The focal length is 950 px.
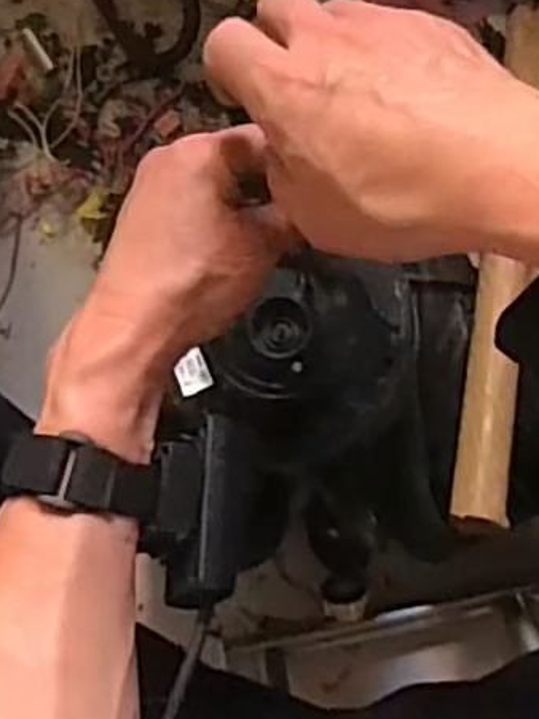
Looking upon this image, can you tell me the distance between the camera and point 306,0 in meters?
0.349

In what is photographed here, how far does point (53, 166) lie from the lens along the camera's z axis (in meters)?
0.781

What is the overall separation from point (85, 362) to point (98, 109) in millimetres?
463

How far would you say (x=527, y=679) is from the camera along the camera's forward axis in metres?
0.449

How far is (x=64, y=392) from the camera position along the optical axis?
37.2 centimetres

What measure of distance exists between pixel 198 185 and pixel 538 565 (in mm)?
476

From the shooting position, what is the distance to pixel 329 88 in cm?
31.4

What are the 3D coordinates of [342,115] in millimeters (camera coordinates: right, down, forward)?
(24, -81, 309)

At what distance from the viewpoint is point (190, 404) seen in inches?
22.16

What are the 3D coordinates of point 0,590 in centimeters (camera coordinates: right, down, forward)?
(-9.4, 7.9, 33.9)

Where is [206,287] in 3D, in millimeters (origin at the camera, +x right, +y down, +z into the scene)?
(-26, -30, 387)

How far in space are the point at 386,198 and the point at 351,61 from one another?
0.052 meters

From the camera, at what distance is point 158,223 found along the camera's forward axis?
1.286 feet

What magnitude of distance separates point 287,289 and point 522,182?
0.294 meters

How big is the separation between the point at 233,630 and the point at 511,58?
49.4 centimetres

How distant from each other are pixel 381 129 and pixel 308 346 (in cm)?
26.8

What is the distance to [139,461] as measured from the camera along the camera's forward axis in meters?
0.378

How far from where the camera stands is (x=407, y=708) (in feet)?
1.466
